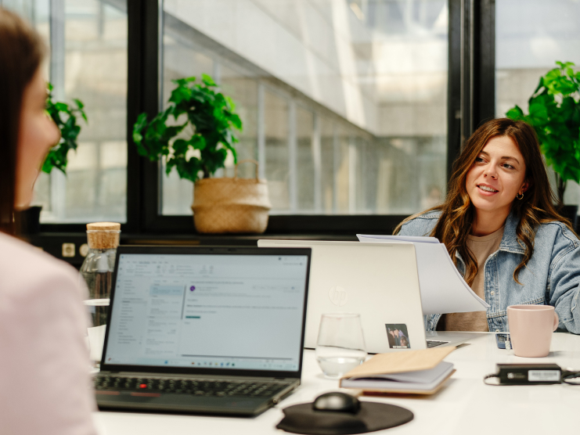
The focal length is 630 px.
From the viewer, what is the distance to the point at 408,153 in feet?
9.90

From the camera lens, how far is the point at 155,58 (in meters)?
3.21

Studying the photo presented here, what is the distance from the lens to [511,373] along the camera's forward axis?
1.10 meters

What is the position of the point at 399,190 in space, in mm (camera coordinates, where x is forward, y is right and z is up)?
(3033, 527, 130)

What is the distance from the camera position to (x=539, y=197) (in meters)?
2.07

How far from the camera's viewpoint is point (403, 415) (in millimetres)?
915

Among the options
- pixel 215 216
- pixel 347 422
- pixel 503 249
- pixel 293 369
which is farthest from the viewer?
pixel 215 216

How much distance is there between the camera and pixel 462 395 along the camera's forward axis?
104 cm

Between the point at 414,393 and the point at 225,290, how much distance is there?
363mm

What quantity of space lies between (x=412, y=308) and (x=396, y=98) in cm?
191

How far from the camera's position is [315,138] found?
3.14 meters

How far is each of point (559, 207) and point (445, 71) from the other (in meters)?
1.06

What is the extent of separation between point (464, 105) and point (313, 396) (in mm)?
2162

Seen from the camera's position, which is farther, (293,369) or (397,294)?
(397,294)

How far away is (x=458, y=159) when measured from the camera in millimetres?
2200

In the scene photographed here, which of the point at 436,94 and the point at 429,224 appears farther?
the point at 436,94

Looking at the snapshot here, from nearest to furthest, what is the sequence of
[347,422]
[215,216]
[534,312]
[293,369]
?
[347,422] → [293,369] → [534,312] → [215,216]

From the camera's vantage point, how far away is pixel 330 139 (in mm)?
3108

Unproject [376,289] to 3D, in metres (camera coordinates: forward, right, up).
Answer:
(1.31, 0.18, -0.15)

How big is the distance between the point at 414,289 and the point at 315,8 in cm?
218

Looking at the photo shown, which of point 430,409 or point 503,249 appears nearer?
point 430,409

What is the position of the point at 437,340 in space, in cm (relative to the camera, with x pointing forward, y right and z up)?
(152, 36, -30)

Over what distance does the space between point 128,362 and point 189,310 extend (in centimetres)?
15
